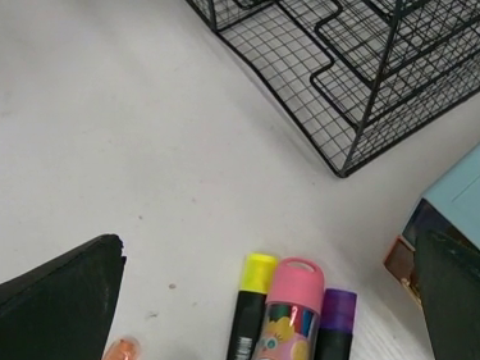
**Question:** distance from fingertips to the rack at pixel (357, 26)?
**Answer:** 0.441 meters.

